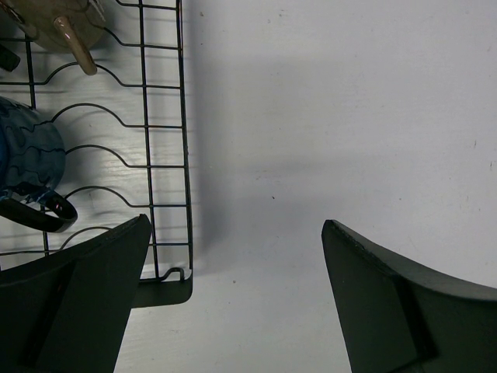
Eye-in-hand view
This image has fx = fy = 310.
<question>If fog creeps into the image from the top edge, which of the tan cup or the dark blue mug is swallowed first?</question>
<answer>the tan cup</answer>
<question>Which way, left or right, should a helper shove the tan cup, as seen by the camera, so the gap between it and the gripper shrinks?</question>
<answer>right</answer>
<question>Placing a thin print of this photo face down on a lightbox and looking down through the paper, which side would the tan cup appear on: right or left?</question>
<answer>right</answer>
